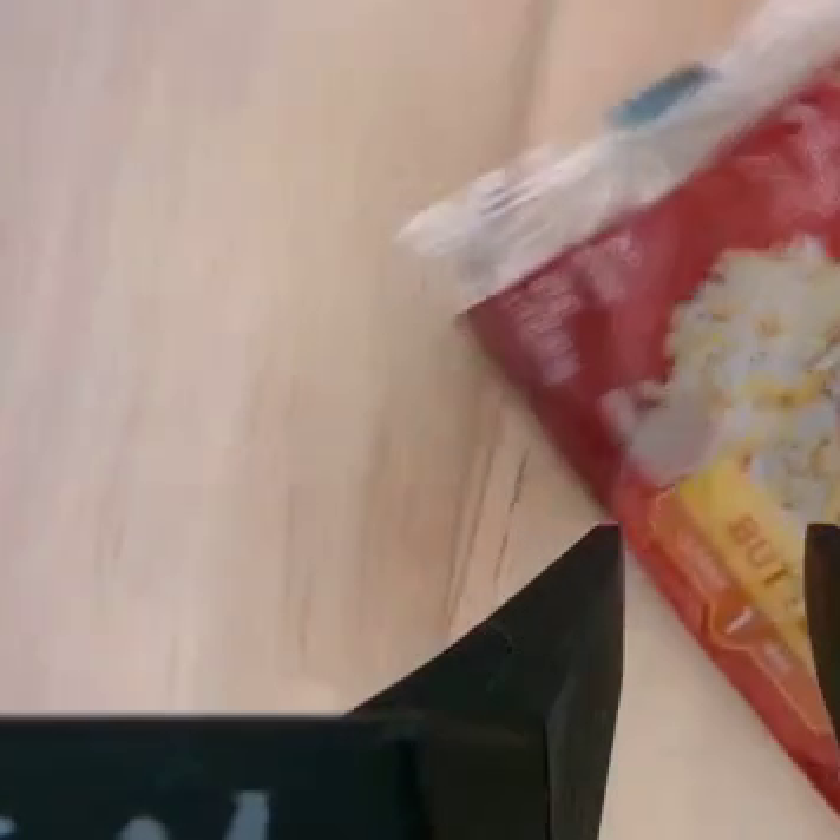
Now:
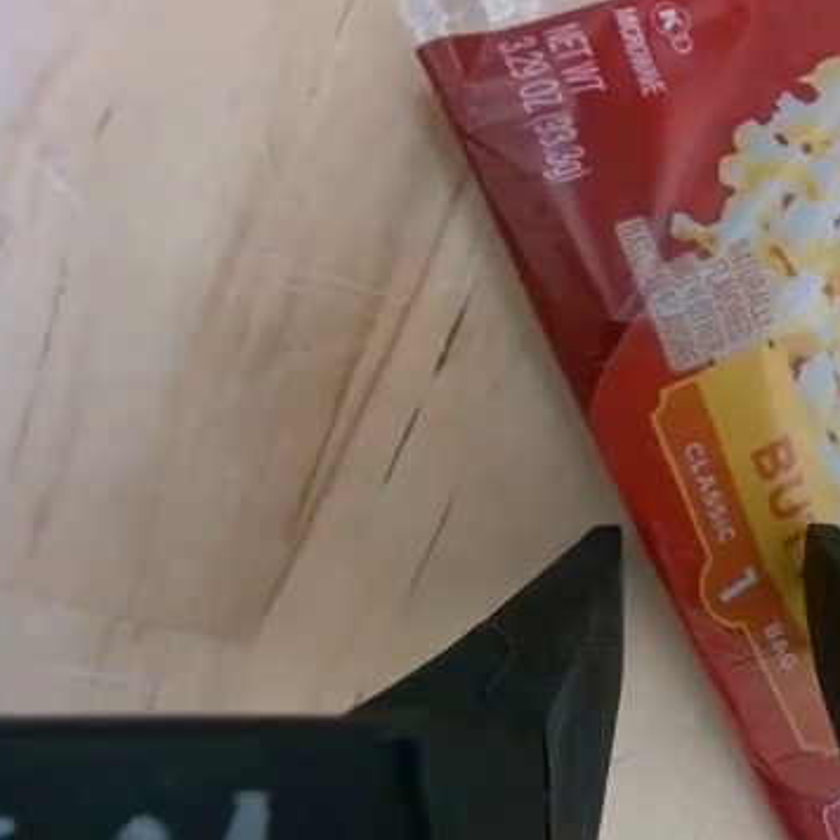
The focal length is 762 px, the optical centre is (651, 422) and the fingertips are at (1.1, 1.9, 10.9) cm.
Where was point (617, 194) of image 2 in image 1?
[599, 378]
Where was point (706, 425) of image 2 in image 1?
[689, 517]
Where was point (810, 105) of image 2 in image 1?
[719, 286]
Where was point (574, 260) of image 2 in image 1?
[581, 426]
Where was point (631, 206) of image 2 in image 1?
[609, 384]
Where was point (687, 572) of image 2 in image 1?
[699, 615]
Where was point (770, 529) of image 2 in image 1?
[753, 577]
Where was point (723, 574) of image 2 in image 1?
[725, 613]
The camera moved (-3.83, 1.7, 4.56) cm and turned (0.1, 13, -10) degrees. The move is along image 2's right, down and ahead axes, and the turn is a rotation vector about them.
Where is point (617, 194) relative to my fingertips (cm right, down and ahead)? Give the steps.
In image 1: (599, 378)
Lens distortion: small
Without the rotation = (599, 378) rotated by (-0.1, -13, 10) degrees = (429, 353)
Disparity in x = 429 - 617 = -188 px
Pixels from centre = 429 - 651 = -222 px
Depth = (focal length * move right - pixels from centre * move ahead) / disparity = (762 * (-3.83) - (-222) * 4.56) / (-188) = (-2918.46 - (-1012.32)) / (-188) = -1906.14 / (-188) = 10.1 cm
Right of the camera = (x - centre x) * depth / focal length = (617 - 651) * 10.1 / 762 = -0.5 cm
Down from the camera = (y - centre y) * depth / focal length = (194 - 422) * 10.1 / 762 = -3.0 cm
From the fingertips = (right, down, depth) - fingertips = (-0.5, -3.0, 10.1) - (1.1, 1.9, 10.9) = (-1.6, -4.9, -0.8) cm
Is that point where the fingertips would close? no
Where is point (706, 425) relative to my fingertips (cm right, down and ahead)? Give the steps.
In image 1: (689, 517)
Lens distortion: small
Without the rotation = (689, 517) rotated by (-0.1, -13, 10) degrees = (498, 510)
Disparity in x = 498 - 706 = -208 px
Pixels from centre = 498 - 651 = -153 px
Depth = (focal length * move right - pixels from centre * move ahead) / disparity = (762 * (-3.83) - (-153) * 4.56) / (-208) = (-2918.46 - (-697.68)) / (-208) = -2220.78 / (-208) = 10.7 cm
Right of the camera = (x - centre x) * depth / focal length = (706 - 651) * 10.7 / 762 = 0.8 cm
Down from the camera = (y - centre y) * depth / focal length = (425 - 422) * 10.7 / 762 = 0.0 cm
From the fingertips = (right, down, depth) - fingertips = (0.8, 0.0, 10.7) - (1.1, 1.9, 10.9) = (-0.3, -1.9, -0.2) cm
Is that point where the fingertips would close? maybe
